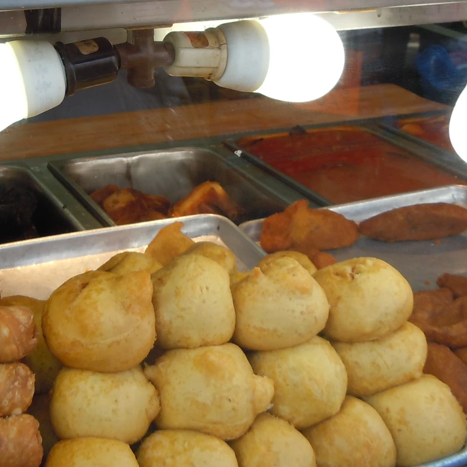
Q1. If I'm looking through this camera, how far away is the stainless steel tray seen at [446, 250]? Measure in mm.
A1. 1022

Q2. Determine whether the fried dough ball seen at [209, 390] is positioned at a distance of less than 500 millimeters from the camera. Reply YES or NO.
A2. NO.

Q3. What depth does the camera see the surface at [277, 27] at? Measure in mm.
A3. 752

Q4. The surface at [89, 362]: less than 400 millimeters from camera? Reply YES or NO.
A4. NO.

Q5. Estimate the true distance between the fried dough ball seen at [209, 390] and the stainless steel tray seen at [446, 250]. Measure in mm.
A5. 398

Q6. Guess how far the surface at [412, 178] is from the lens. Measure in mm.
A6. 1142

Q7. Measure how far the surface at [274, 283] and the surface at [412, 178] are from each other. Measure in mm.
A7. 438

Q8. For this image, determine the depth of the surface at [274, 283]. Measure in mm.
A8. 753

